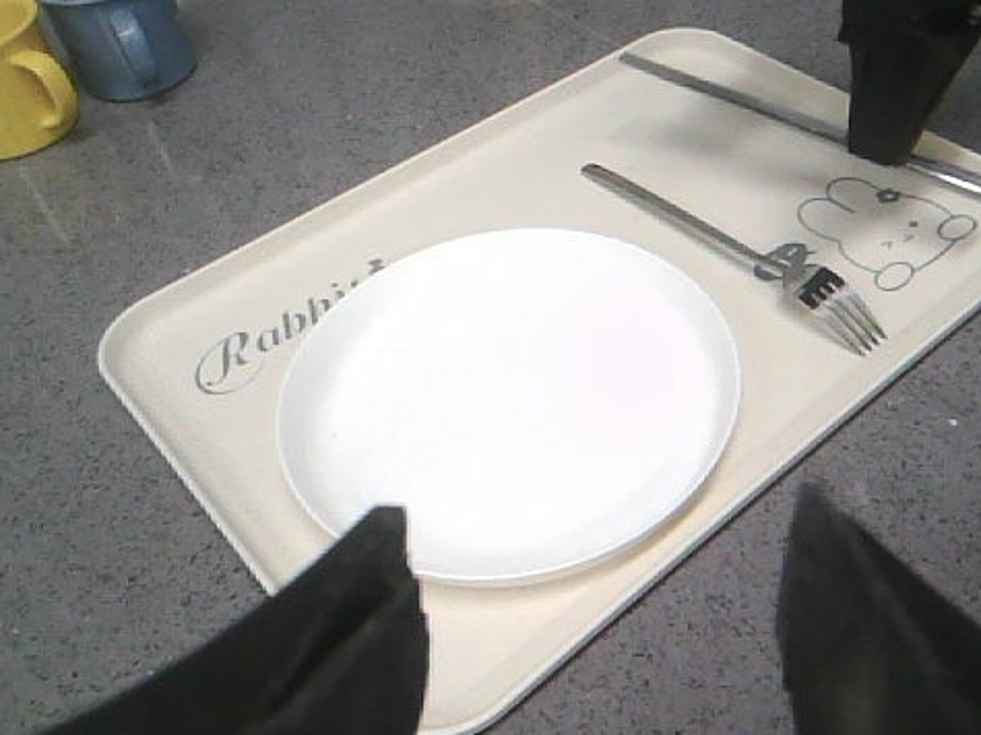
Would cropping away the right half of this picture keep the yellow mug in view? Answer: yes
To push the yellow mug off the farther of the photo's left and right edges, which side of it do I poke, left or right? Answer: left
